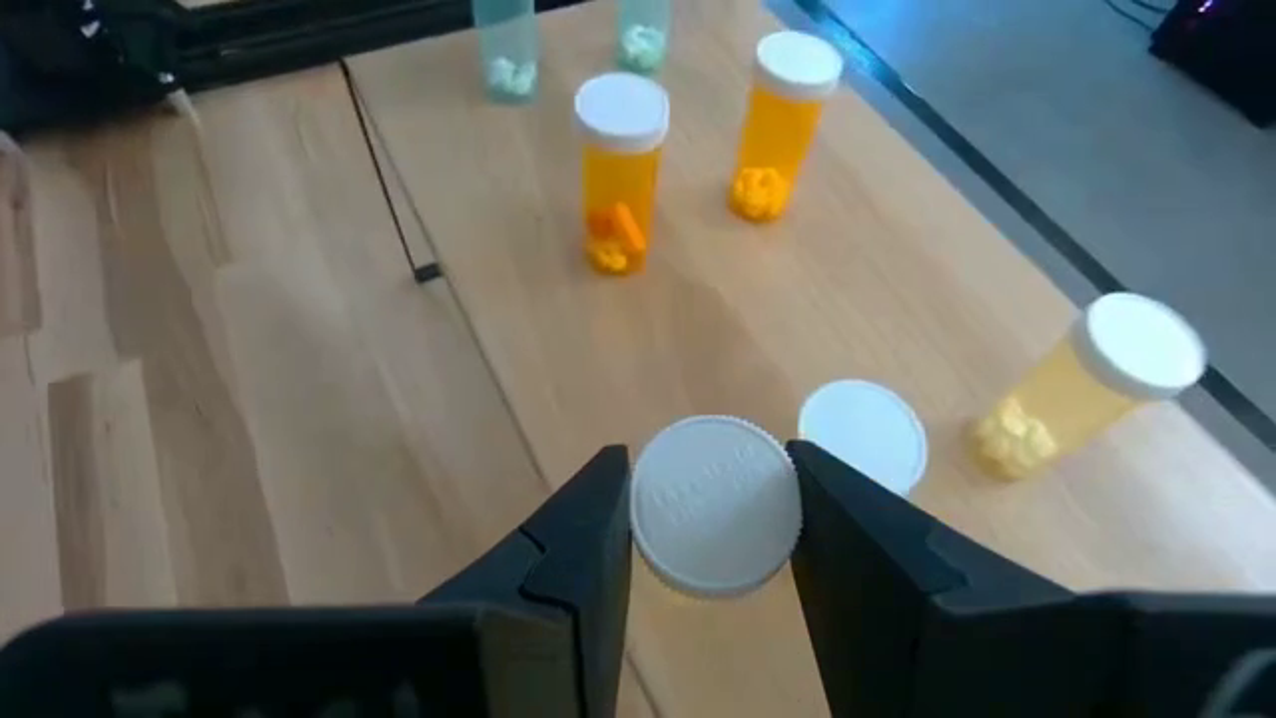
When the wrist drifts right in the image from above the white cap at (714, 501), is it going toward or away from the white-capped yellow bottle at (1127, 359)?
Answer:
toward
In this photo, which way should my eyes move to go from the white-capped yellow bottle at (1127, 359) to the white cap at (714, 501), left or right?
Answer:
left
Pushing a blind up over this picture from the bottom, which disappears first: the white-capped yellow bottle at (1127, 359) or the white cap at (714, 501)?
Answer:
the white cap
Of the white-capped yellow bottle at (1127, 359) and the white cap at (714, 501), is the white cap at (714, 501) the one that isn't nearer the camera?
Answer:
no
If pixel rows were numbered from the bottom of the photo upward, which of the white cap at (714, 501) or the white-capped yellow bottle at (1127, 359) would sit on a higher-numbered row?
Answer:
the white-capped yellow bottle
